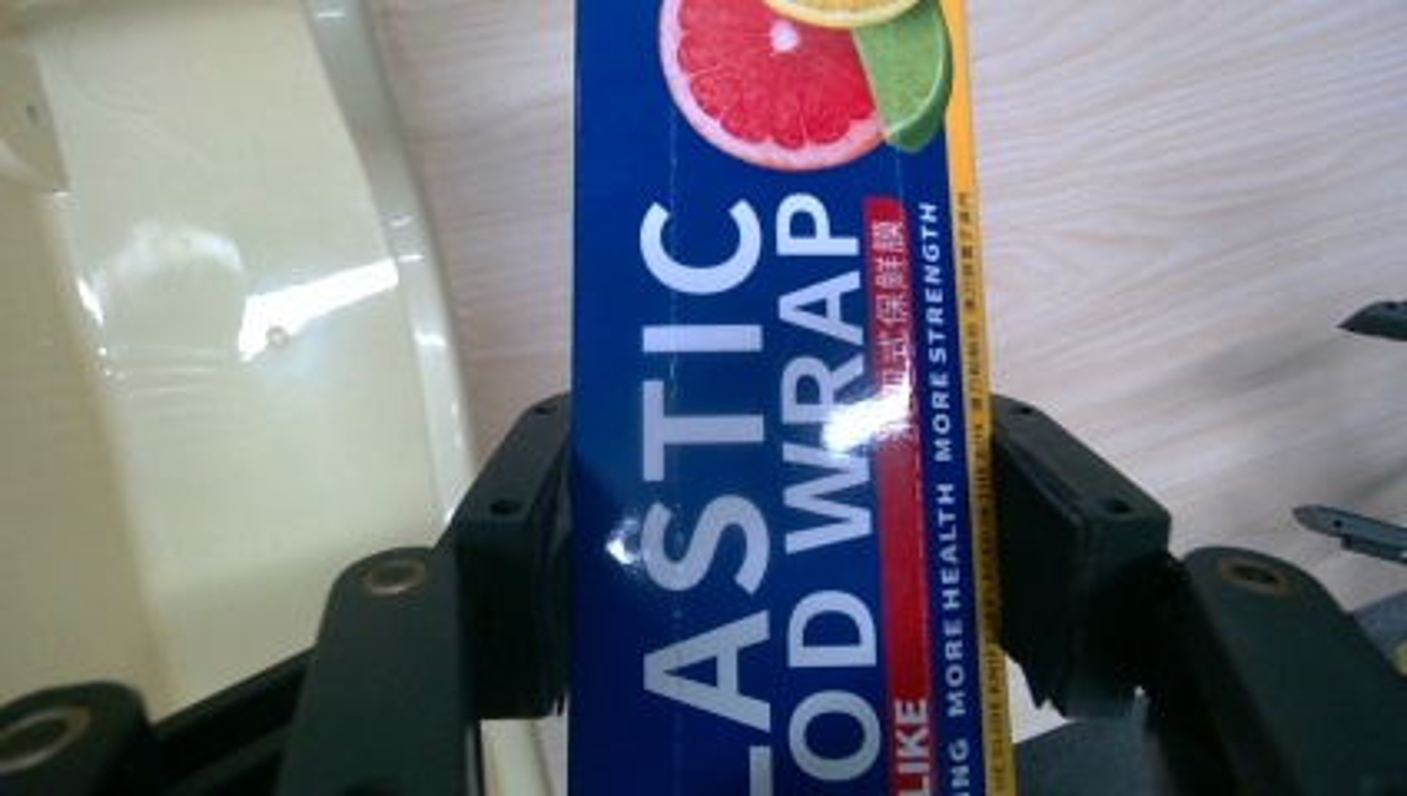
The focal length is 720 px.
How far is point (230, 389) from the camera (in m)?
0.294
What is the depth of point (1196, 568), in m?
0.067
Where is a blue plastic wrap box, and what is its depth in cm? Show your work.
Pixel: (764, 412)
Endpoints: (572, 398), (987, 398)
Size in the image = 987 - 572 = 415 px
True size ~ 5.0 cm
Depth = focal length * true size / size in the image = 720 * 5.0 / 415 = 8.7 cm
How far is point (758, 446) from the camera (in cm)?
8.5
